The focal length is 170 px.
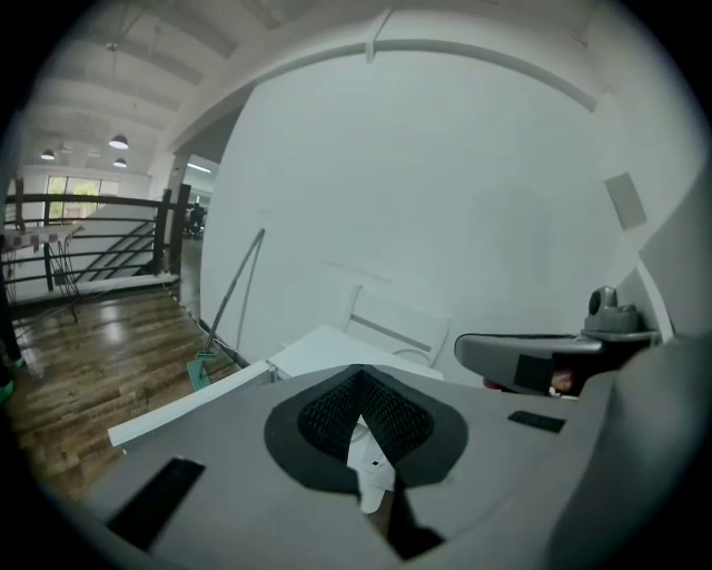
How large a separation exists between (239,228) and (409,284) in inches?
37.02

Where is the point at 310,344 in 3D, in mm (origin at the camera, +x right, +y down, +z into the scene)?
(-135, 175, 458)

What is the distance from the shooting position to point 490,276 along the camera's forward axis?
461mm

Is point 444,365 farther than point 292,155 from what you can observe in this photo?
No

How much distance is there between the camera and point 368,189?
0.562m

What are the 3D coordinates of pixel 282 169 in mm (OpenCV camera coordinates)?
(-366, -553, 681)

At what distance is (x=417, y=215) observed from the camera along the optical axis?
51.8 centimetres

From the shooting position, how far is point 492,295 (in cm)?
46.4

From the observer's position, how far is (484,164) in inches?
16.41

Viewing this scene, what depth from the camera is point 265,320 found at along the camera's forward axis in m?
0.807

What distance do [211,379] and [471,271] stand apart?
1.583 metres

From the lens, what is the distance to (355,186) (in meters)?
0.576

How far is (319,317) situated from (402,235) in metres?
0.456

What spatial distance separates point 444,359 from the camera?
0.533 m

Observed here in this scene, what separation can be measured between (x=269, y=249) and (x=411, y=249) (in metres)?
0.637

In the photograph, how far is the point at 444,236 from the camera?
1.634ft

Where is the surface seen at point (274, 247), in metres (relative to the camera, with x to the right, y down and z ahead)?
(-0.393, -0.170, 0.734)

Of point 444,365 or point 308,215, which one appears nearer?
point 444,365

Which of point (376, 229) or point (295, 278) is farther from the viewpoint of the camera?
point (295, 278)

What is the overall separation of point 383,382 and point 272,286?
0.807 m

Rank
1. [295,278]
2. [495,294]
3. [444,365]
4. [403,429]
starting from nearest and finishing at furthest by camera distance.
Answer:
[403,429] < [495,294] < [444,365] < [295,278]

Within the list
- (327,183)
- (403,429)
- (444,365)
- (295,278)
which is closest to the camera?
(403,429)

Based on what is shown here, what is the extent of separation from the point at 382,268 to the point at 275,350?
0.700 meters
